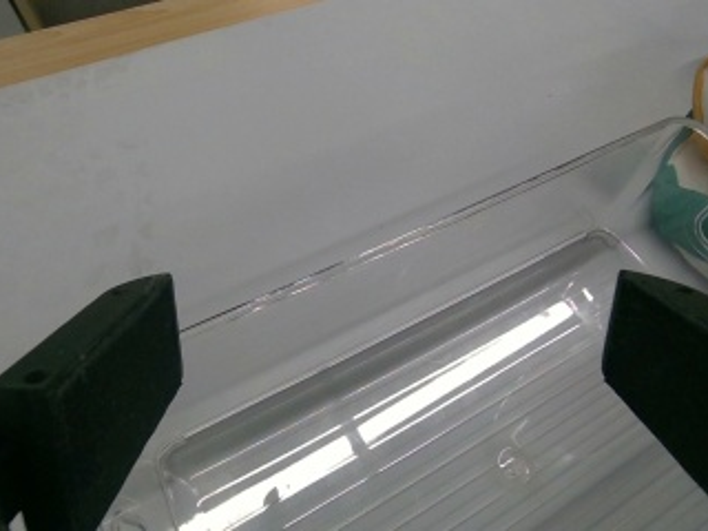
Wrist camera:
(1) farther from camera: point (x=534, y=40) or point (x=547, y=306)?
Solution: point (x=534, y=40)
(2) I want to know how far point (x=538, y=397) is from the camera. I need it in m. Digits only.
Solution: 0.213
(3) What's the camera depth reading for point (x=430, y=401) in m? Digits only.
Solution: 0.210
(4) Using depth, how far is point (x=514, y=503) from point (x=627, y=257) in m? Digits only.
Solution: 0.145
(5) Need depth of point (x=625, y=43) from the camera. I need it in m. Digits only.
Solution: 0.374
(6) Which lies at the greater depth: point (x=627, y=257) or point (x=514, y=503)?
Solution: point (x=627, y=257)
